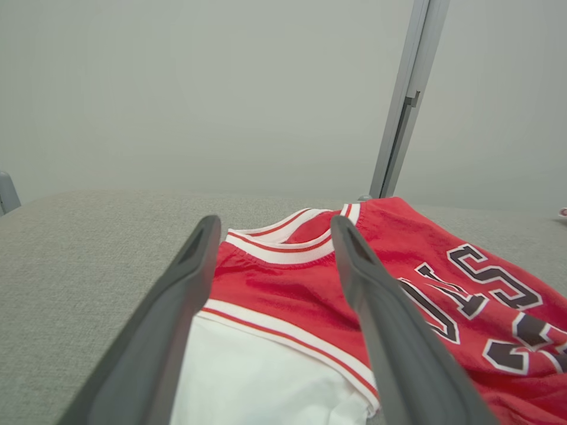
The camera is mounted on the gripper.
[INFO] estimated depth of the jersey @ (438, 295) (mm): 219
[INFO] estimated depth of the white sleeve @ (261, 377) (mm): 188
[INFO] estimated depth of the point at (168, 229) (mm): 333
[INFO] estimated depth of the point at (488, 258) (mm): 240
